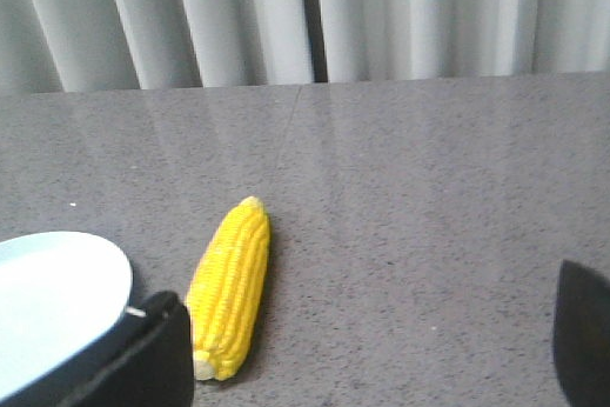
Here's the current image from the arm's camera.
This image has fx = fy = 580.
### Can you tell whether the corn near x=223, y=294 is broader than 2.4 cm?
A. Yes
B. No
A

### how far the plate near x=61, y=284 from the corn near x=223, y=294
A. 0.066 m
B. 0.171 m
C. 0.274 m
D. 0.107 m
B

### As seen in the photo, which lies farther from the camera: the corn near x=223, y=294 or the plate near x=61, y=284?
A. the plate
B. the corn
A

